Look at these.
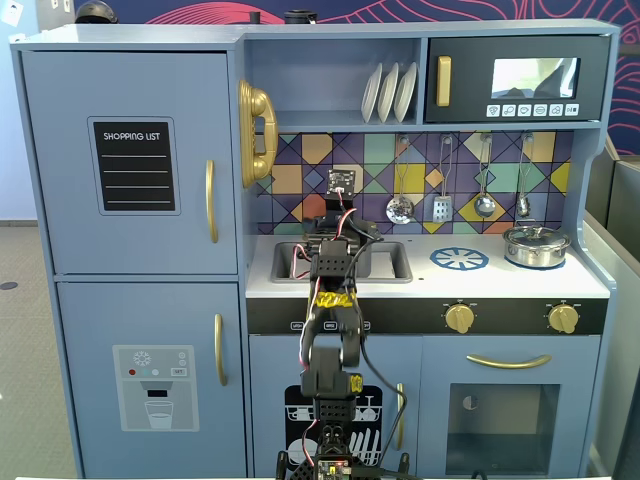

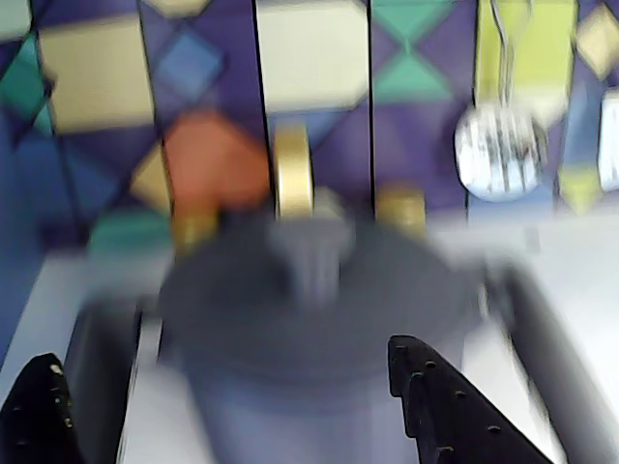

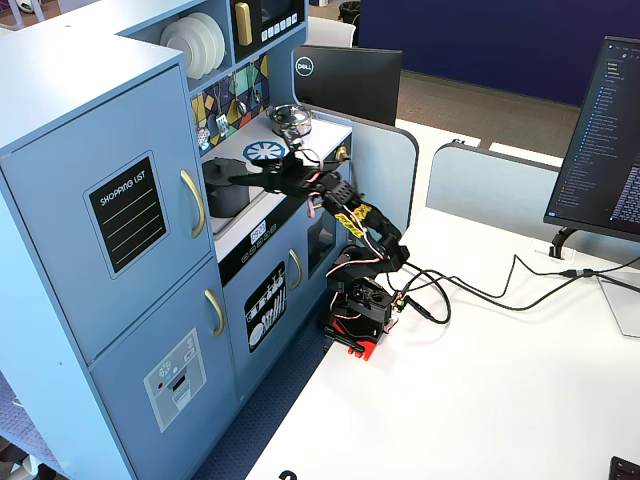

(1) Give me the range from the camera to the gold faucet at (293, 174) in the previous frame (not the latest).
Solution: 28.2 cm.
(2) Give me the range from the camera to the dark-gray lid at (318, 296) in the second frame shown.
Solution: It's about 20.6 cm away.
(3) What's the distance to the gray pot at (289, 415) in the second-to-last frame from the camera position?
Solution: About 18.4 cm.
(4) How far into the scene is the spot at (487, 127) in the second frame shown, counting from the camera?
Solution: It's roughly 33.8 cm from the lens.
